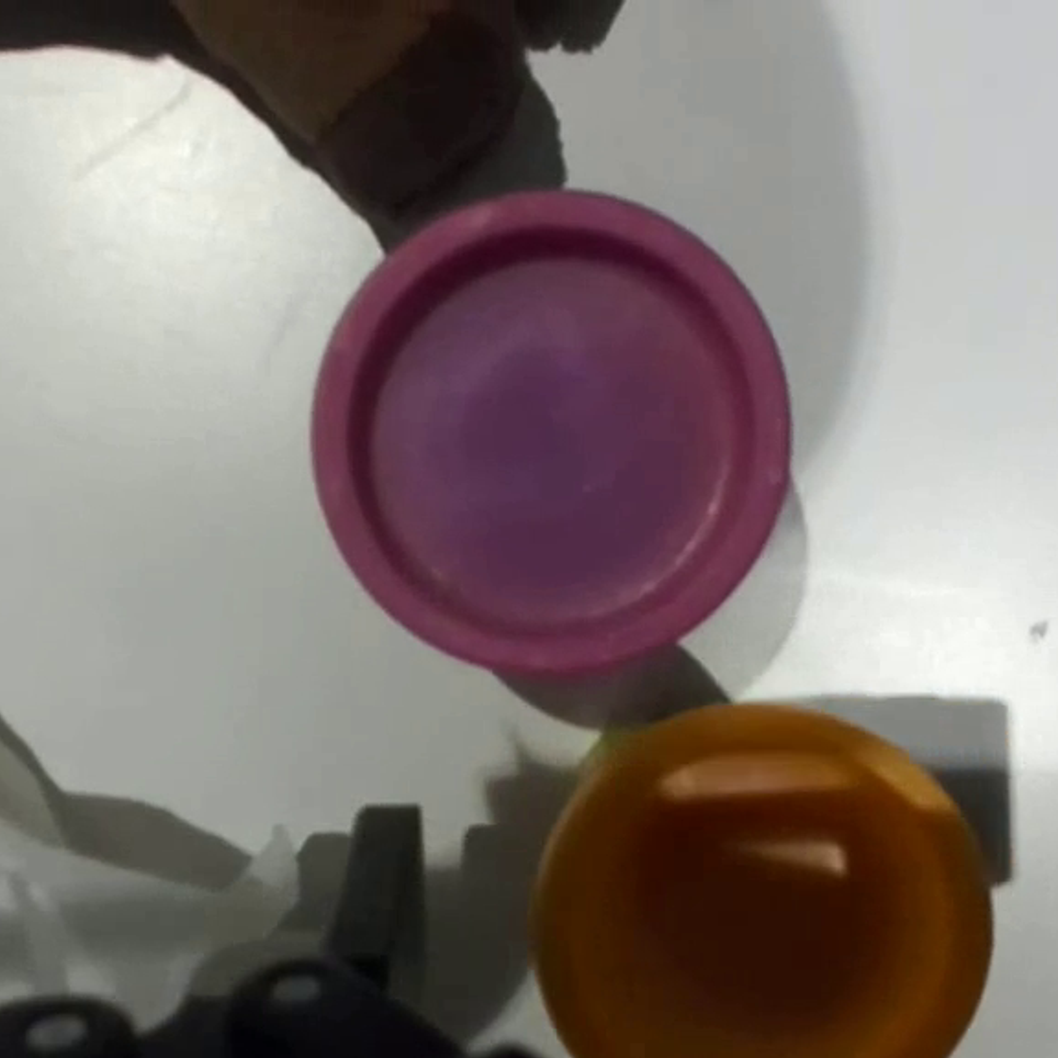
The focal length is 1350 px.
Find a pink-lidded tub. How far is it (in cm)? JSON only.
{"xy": [555, 432], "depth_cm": 14.5}
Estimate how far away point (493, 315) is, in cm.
14.4
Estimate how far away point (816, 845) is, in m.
0.15
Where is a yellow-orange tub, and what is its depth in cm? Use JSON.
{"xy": [765, 1047], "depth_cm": 15.4}
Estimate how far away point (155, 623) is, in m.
0.20
